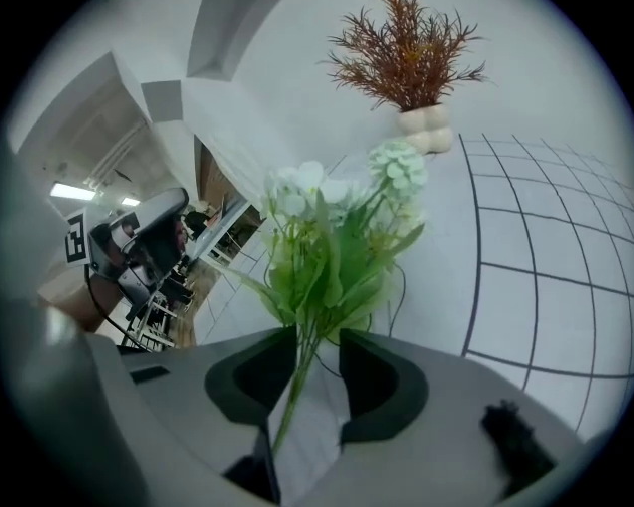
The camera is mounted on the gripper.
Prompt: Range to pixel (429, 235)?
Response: Roughly 5.0in from the viewpoint.

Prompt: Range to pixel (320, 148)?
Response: Roughly 22.9in from the viewpoint.

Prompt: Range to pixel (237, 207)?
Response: Roughly 46.6in from the viewpoint.

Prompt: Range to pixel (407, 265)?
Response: Roughly 4.8in from the viewpoint.

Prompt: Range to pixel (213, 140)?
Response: Roughly 7.0in from the viewpoint.

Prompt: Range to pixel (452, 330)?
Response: Roughly 3.0in from the viewpoint.

